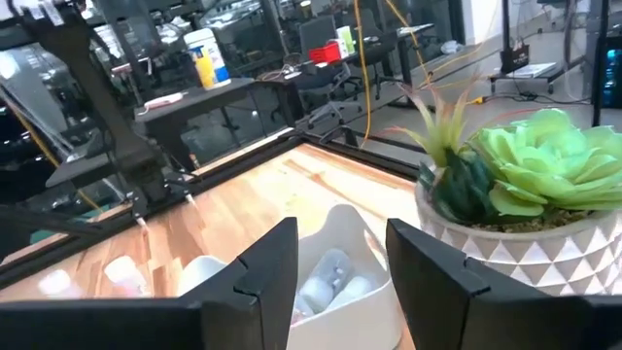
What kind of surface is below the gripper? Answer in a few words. A light wooden tabletop
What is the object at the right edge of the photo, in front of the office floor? It is a pot of succulent plants.
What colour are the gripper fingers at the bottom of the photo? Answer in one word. Black
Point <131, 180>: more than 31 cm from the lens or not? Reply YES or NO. YES.
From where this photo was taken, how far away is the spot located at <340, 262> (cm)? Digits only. 35.5
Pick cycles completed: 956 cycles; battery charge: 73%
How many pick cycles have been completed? 956 pick cycles have been completed.
